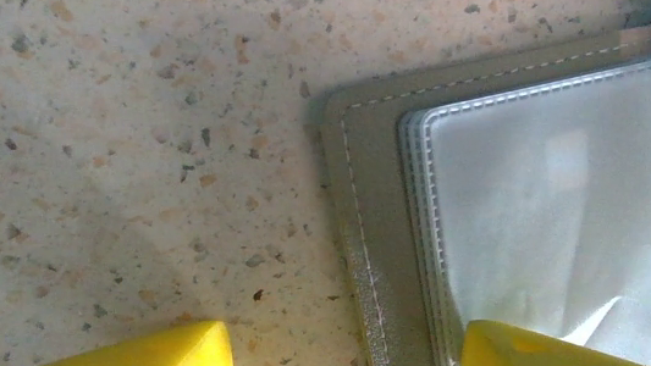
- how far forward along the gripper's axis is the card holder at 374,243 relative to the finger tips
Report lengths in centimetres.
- around 0.6 centimetres
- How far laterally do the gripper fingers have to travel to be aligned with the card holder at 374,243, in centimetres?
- 0.6 centimetres right
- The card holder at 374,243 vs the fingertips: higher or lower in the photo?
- higher
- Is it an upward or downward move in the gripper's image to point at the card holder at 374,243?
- up
